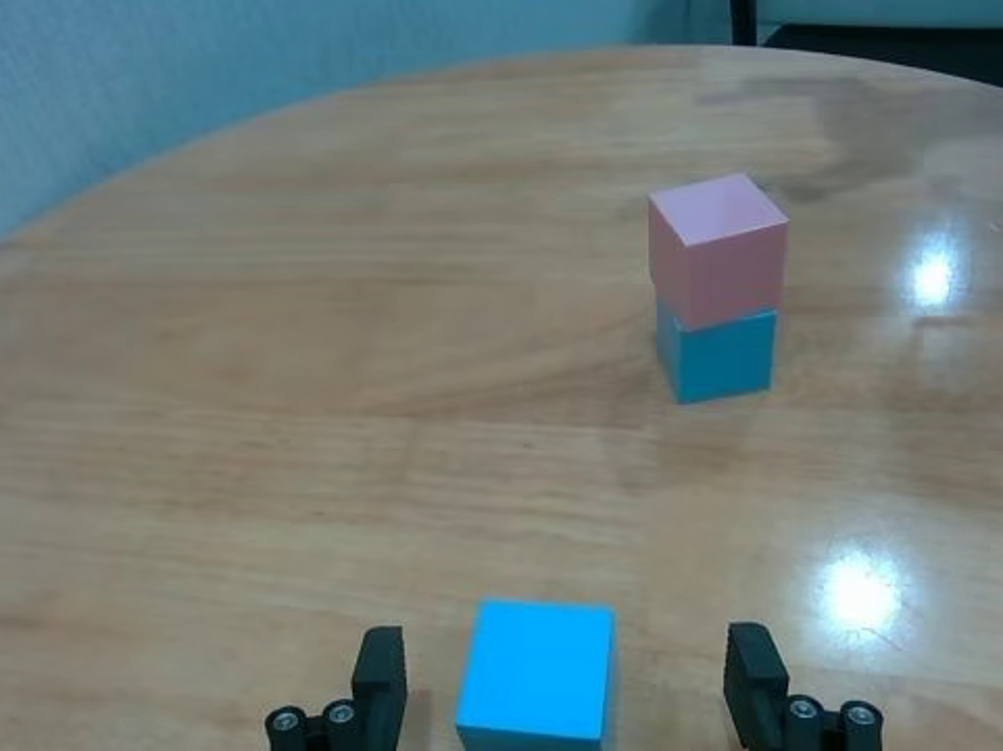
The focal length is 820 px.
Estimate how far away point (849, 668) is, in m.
0.192
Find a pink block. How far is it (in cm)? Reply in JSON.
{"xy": [716, 230], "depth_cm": 22.3}
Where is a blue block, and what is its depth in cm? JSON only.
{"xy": [724, 359], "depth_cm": 25.0}
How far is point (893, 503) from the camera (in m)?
0.223
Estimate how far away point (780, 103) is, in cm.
39.8
